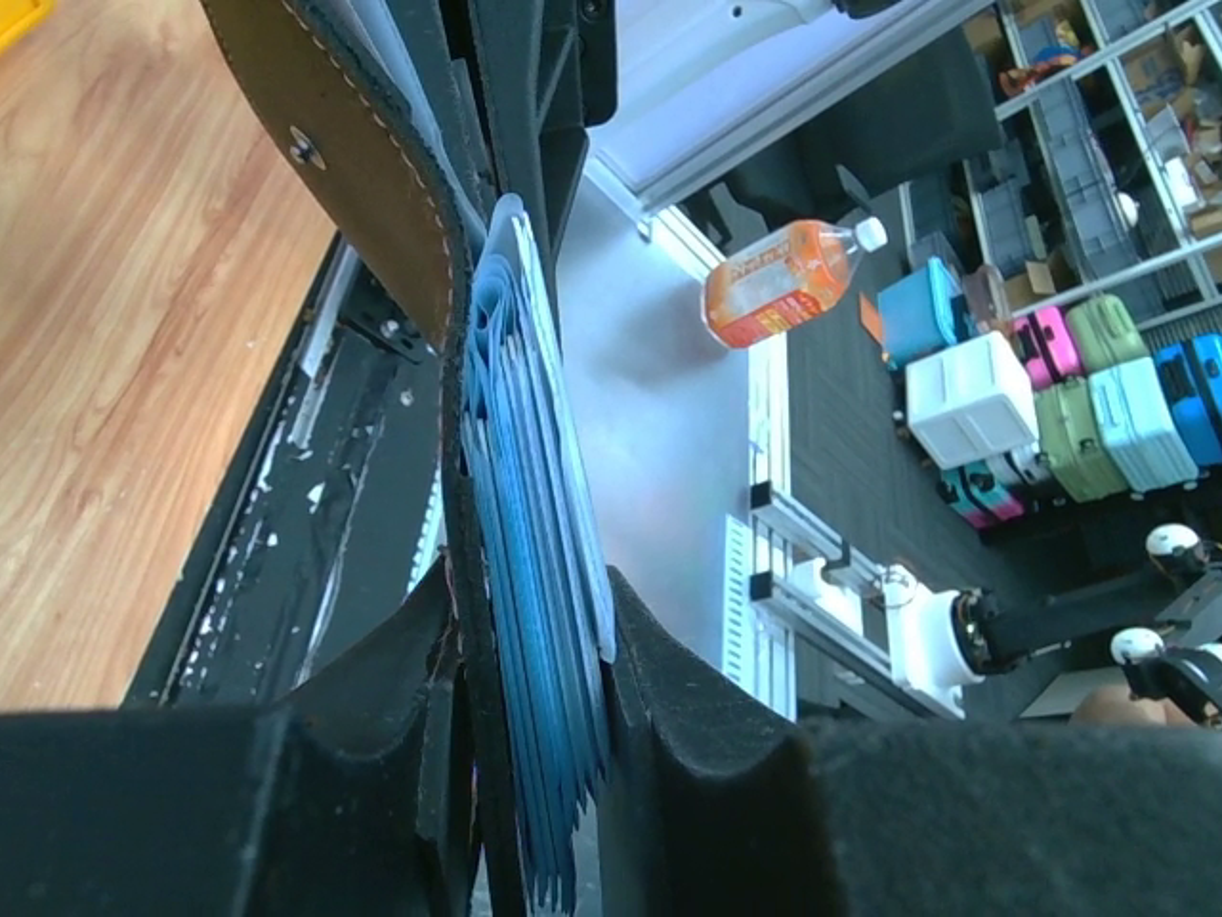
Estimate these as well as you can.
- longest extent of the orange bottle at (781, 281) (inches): 8
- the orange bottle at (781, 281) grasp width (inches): 4
